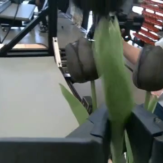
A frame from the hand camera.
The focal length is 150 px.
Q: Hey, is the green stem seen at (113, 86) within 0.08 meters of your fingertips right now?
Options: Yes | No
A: Yes
